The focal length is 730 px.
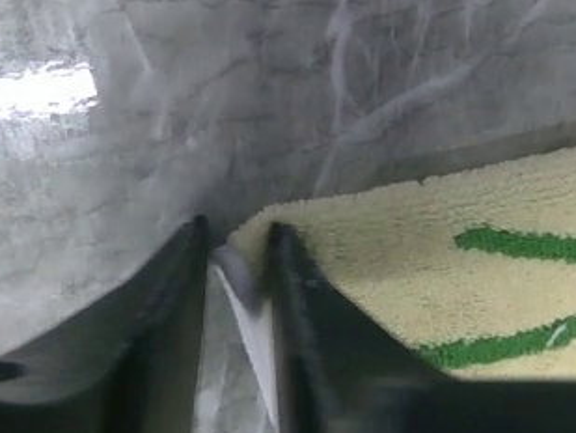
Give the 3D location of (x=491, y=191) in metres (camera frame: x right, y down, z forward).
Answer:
(0.041, -0.005, 0.150)

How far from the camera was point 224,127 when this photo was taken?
140 mm

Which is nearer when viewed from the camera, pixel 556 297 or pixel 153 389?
pixel 153 389

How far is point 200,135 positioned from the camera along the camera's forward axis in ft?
0.460

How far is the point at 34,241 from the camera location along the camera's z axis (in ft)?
0.491

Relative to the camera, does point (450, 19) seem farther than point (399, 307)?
No

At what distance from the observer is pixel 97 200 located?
5.74 inches

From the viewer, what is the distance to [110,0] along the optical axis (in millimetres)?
124

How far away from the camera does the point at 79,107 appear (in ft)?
0.441

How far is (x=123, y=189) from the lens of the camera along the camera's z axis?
14.5 centimetres

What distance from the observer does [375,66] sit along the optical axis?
13.6 centimetres

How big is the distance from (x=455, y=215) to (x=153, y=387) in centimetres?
8.7

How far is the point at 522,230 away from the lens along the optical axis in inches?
6.10

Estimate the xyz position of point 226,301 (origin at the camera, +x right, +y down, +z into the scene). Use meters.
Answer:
(-0.014, 0.019, 0.165)

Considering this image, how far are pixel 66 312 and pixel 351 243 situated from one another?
2.51 inches

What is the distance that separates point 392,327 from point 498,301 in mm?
24

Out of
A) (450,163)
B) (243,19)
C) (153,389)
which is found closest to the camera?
(153,389)

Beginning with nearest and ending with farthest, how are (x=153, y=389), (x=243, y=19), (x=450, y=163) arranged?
(x=153, y=389)
(x=243, y=19)
(x=450, y=163)

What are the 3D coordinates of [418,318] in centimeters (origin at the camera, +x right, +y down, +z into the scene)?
(2.9, 2.2, 16.5)

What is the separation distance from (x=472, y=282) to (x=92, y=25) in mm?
95

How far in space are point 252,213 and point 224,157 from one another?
14mm

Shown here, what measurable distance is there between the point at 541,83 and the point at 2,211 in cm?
10.9
